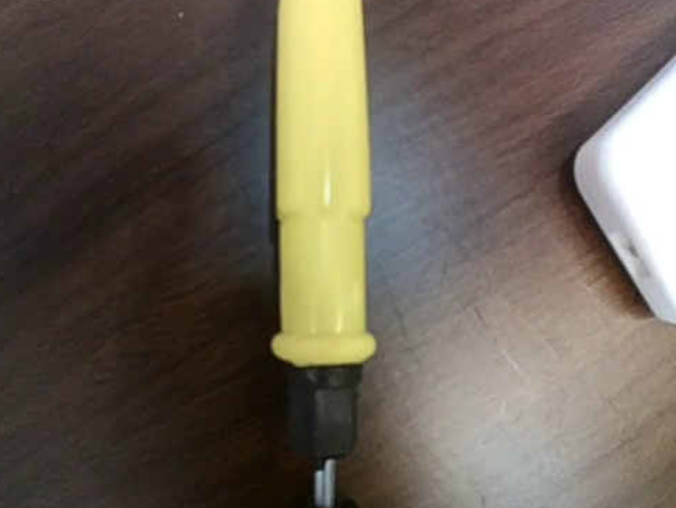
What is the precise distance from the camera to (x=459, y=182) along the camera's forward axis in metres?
0.105

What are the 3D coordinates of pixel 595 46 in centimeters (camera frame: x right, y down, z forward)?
(7.3, -5.9, 11.1)

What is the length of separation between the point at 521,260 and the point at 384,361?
4.0cm

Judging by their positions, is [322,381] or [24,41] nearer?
[322,381]

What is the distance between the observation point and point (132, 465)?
9.5 cm

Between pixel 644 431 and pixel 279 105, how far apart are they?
4.90 inches

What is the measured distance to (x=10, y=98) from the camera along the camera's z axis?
3.82 inches

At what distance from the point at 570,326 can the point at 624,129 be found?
4.9cm

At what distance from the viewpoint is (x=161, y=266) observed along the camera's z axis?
9.8 centimetres

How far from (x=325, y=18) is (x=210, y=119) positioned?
1.41 inches

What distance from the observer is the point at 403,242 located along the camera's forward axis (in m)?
0.103

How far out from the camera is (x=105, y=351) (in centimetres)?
9.6

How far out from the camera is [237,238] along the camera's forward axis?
10.0cm

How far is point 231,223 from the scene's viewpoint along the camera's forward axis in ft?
0.328

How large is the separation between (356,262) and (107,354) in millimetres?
61

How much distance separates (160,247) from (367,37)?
0.069 m

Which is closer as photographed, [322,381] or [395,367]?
[322,381]

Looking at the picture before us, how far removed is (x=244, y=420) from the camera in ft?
0.320

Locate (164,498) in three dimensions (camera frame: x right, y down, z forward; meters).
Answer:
(-0.040, 0.057, 0.095)

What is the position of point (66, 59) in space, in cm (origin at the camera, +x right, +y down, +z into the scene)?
(-6.8, -5.0, 9.9)
